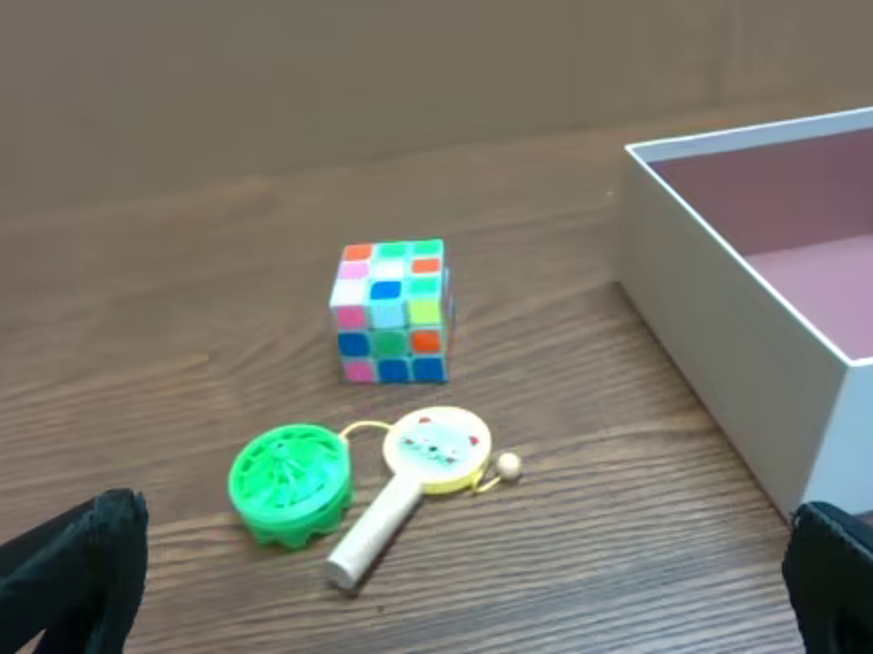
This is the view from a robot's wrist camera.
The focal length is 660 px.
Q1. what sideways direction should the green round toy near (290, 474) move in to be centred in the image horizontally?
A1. right

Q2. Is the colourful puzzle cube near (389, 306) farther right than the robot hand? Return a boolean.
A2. false

